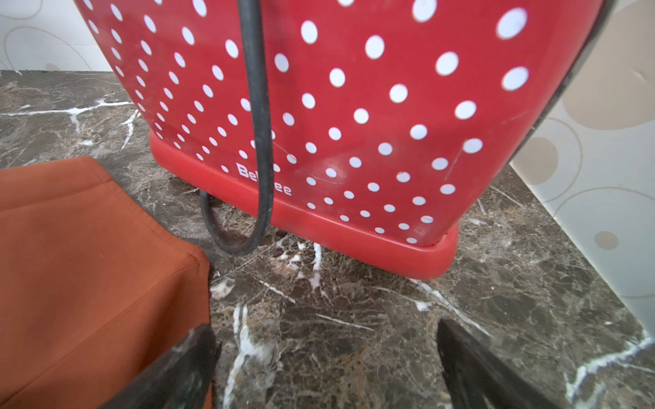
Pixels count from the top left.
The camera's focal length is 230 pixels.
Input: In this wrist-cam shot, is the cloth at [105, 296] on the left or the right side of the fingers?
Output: Left.
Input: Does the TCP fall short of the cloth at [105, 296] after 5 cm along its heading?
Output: No.
